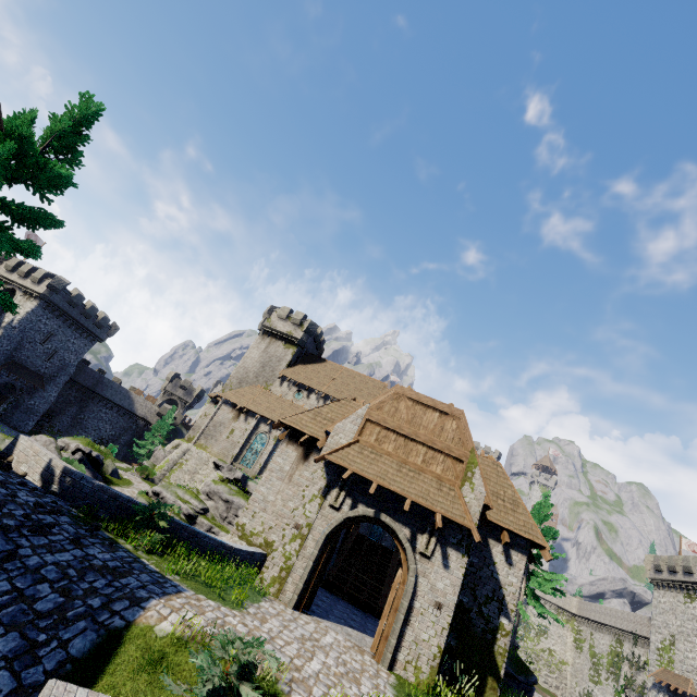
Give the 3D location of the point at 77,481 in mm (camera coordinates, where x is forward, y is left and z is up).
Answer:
(10938, 8494, -4187)

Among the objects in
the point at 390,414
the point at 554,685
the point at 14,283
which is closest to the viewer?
the point at 390,414

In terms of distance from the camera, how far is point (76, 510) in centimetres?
986

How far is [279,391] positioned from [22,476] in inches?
1248

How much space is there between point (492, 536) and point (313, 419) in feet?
31.9

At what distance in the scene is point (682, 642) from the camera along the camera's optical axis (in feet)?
130

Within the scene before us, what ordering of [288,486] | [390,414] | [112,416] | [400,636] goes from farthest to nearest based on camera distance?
1. [112,416]
2. [288,486]
3. [390,414]
4. [400,636]

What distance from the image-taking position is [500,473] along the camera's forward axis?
17344 millimetres

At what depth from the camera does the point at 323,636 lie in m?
10.7

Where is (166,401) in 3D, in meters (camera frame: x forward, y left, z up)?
(64.50, 33.76, -9.78)

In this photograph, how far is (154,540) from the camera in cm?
1007

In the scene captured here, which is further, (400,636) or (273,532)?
(273,532)

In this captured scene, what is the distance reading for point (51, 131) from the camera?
979cm

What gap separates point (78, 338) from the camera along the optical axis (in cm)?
4803

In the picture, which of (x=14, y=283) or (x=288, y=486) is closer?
(x=288, y=486)

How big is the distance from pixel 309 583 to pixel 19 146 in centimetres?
1540

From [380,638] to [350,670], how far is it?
3047 millimetres

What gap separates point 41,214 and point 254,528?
46.0 feet

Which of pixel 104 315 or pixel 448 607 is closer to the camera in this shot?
pixel 448 607

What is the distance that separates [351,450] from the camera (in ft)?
45.7

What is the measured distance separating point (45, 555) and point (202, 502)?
1409 centimetres

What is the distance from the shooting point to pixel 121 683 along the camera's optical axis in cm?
561

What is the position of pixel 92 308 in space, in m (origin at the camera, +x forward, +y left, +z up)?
(47.19, 34.73, 5.38)
